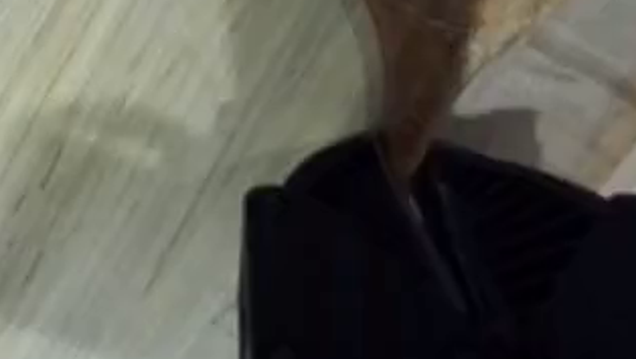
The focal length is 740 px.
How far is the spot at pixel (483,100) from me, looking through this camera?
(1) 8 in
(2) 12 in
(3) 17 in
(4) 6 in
1

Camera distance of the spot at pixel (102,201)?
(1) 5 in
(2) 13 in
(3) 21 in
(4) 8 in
4

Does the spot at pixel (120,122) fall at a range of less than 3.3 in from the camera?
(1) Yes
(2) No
2

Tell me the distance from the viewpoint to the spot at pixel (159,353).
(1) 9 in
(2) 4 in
1

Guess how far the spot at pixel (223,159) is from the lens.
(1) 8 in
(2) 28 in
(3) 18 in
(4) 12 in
1

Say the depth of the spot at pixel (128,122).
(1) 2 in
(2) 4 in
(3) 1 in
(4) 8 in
4

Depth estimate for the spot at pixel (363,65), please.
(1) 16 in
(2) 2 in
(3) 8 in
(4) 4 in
3

